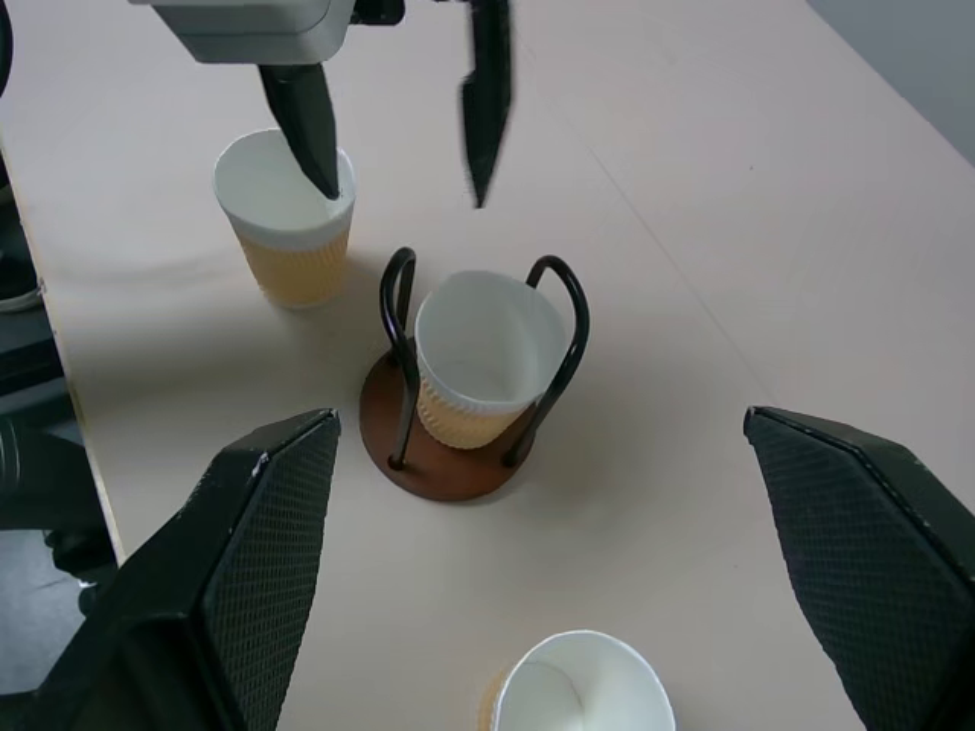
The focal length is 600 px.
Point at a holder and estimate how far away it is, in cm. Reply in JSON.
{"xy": [431, 471], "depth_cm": 33.6}
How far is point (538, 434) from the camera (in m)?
0.363
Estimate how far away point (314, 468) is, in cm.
9.1
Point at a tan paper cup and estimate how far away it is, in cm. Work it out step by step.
Pixel: (293, 232)
Opposite edges: (229, 218), (351, 218)
Span in pixels = 351 - 229 = 122 px
Real span ≈ 6.1 cm
Depth = focal length × real span / span in pixels = 600 × 6.1 / 122 = 30.0 cm
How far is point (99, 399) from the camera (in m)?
0.323
